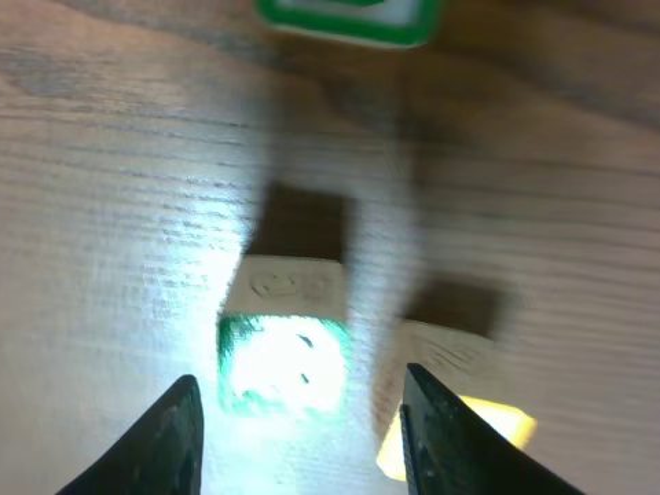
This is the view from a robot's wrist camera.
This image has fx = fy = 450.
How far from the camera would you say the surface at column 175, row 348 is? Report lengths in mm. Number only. 139
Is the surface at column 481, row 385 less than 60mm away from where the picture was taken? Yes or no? no
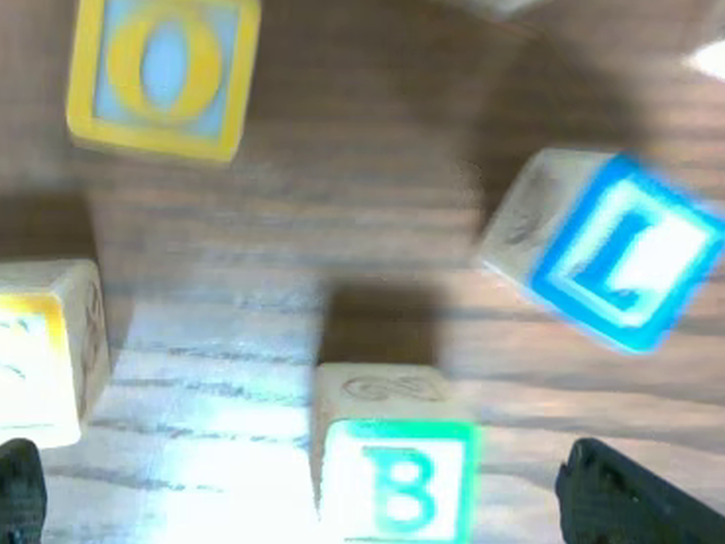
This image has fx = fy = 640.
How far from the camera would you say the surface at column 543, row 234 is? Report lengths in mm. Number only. 128
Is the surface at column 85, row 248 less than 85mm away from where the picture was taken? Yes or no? no
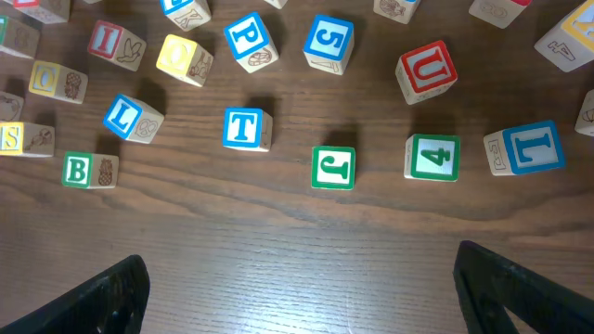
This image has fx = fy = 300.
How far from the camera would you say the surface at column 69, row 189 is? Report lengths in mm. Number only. 296
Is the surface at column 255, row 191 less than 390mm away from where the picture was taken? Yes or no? yes
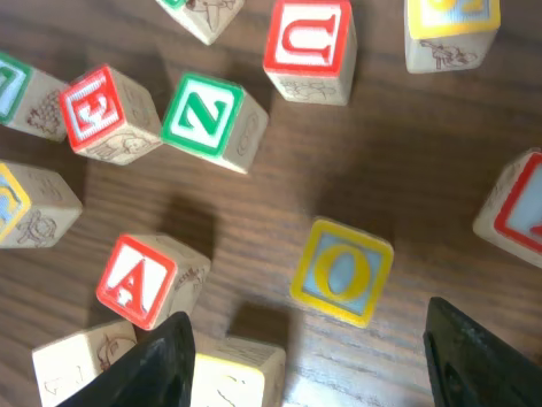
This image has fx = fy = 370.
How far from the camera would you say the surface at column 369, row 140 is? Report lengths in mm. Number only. 158
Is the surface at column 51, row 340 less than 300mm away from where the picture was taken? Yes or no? yes
